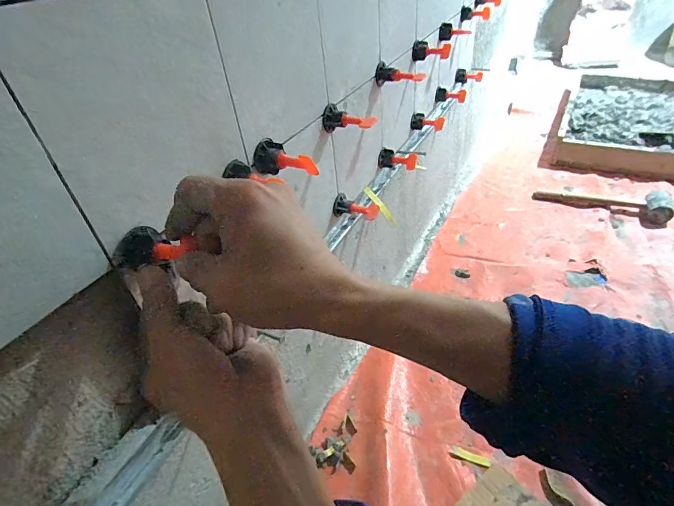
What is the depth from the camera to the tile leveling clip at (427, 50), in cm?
65.1
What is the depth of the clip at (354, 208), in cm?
52.7
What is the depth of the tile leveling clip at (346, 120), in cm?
45.6
